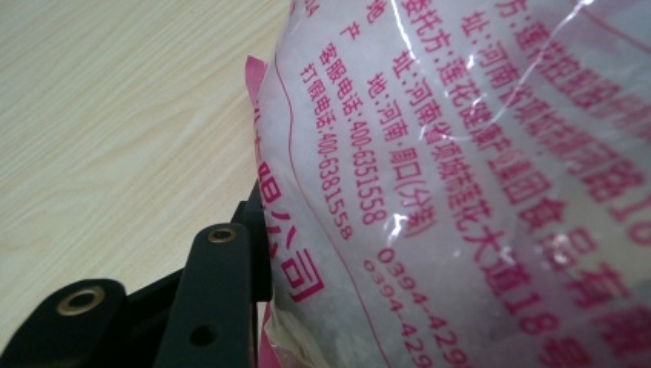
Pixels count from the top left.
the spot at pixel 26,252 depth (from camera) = 16.3cm
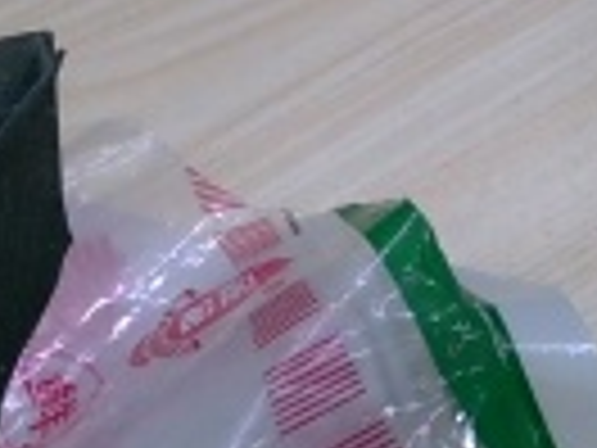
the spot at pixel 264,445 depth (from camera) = 13.3cm
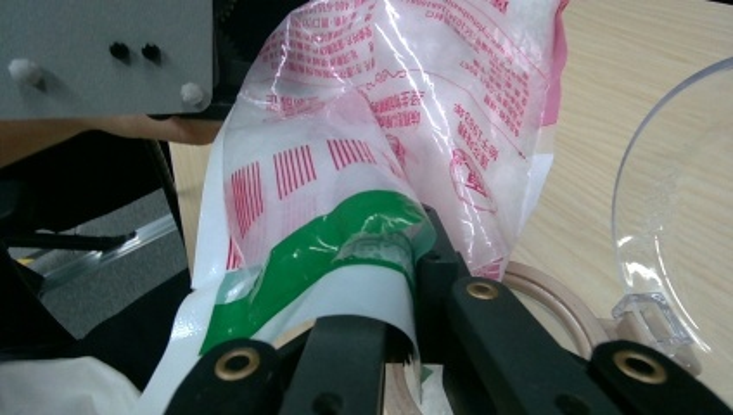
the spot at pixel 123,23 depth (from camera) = 8.4cm
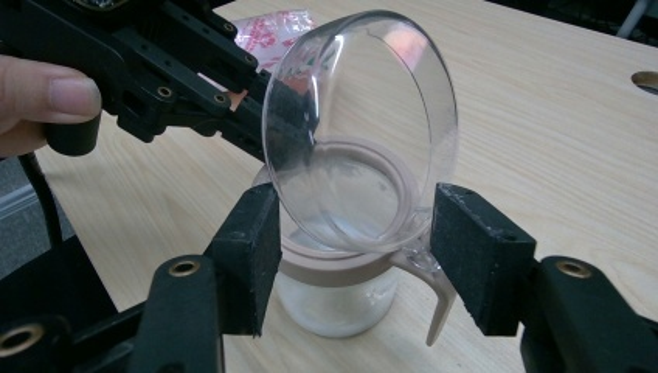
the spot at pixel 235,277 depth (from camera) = 7.2cm
